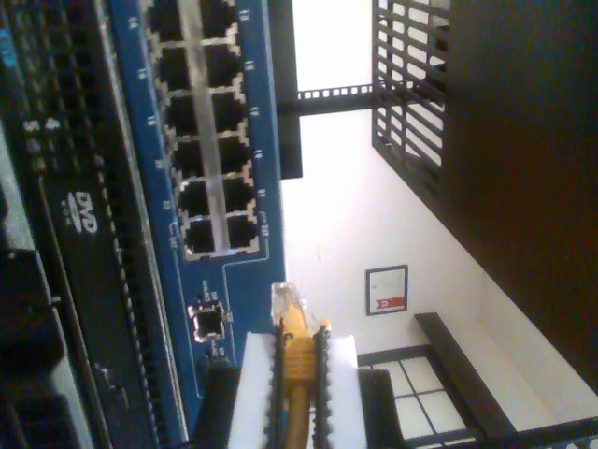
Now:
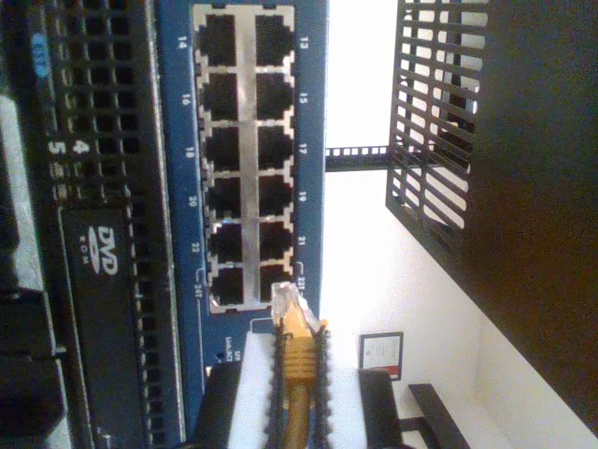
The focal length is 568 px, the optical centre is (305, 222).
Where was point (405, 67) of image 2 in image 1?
[384, 6]
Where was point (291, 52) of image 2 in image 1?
[234, 24]
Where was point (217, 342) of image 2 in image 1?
[195, 286]
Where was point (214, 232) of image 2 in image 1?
[182, 190]
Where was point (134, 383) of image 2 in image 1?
[123, 325]
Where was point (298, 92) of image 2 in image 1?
[245, 60]
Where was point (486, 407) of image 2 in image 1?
[491, 332]
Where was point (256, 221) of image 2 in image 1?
[219, 178]
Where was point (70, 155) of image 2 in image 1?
[43, 132]
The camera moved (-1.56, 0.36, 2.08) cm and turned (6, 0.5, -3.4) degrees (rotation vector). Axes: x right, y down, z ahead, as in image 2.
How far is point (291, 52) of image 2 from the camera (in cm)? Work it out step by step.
Match in image 1: (234, 24)
Lens distortion: small
Without the rotation = (234, 24) rotated by (-6, -0.5, 3.4) degrees = (241, 85)
Parallax in x = 241 - 291 = -50 px
Pixels from centre = 241 - 305 = -64 px
Depth = (focal length × move right - pixels from centre × move ahead) / parallax = (568 × (-1.56) - (-64) × 2.08) / (-50) = (-886.08 - (-133.12)) / (-50) = -752.96 / (-50) = 15.1 cm
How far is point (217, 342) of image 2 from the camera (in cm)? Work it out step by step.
Match in image 1: (195, 286)
Lens distortion: small
Without the rotation = (195, 286) rotated by (-6, -0.5, 3.4) degrees = (182, 340)
Parallax in x = 182 - 217 = -35 px
Pixels from centre = 182 - 305 = -123 px
Depth = (focal length × move right - pixels from centre × move ahead) / parallax = (568 × (-1.56) - (-123) × 2.08) / (-35) = (-886.08 - (-255.84)) / (-35) = -630.24 / (-35) = 18.0 cm
